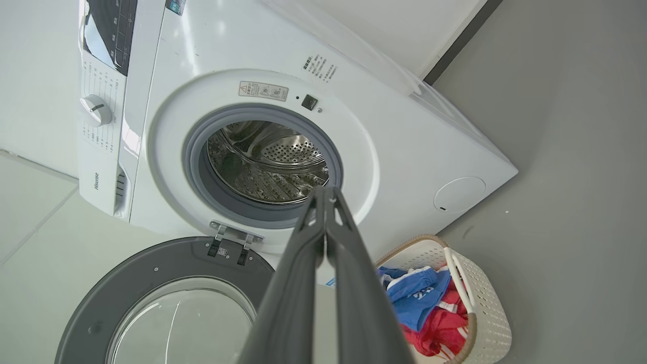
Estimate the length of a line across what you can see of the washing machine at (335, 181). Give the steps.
Real size ≈ 94.9 cm
Edge pixels: (79, 181), (506, 181)
Apparent size = 506 - 79 = 427 px
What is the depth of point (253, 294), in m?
0.60
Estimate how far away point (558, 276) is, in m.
0.41
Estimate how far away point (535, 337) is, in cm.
40.9
